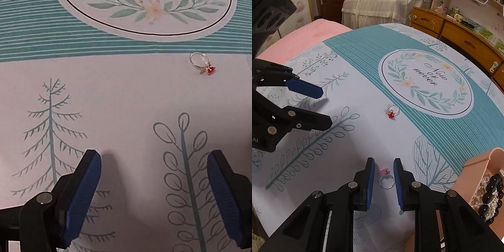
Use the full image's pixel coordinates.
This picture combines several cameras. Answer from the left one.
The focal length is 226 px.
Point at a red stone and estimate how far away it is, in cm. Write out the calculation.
Pixel: (203, 64)
Edges: (193, 52), (210, 75)
Size in the image = sqrt((210 - 193)^2 + (75 - 52)^2) = 29 px
Real size: about 2.3 cm
Depth = focal length * real size / size in the image = 226 * 2.3 / 29 = 17.9 cm
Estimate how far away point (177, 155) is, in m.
0.144
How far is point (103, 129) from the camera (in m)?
0.141
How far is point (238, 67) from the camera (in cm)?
18.5
